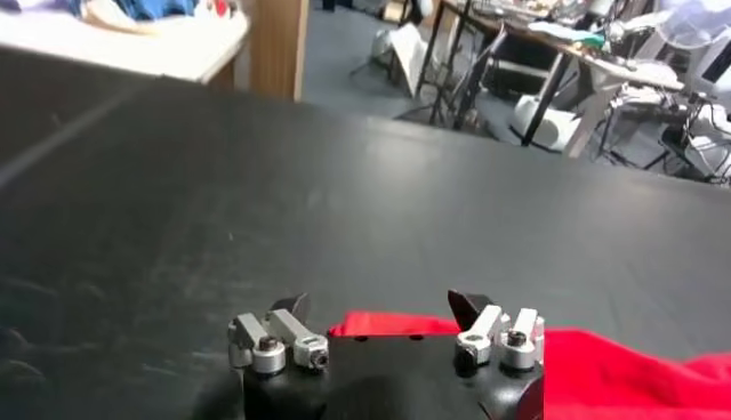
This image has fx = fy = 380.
Depth reading at the spot at pixel (594, 341)?
Answer:
0.25 metres
is the spot at pixel (463, 62) further away than 3 metres from cam
Answer:
yes
How distant is the spot at pixel (359, 61) from the spot at pixel (573, 112)?
Answer:
1.91 metres
What's the camera's distance to the spot at pixel (359, 61)?
Answer:
3.54 metres
How far does the camera sit from the spot at pixel (255, 250)?
Answer:
0.29 metres
From the camera's point of view, how much farther is the spot at pixel (573, 112) than the spot at pixel (599, 18)?
Answer:
0.41 metres
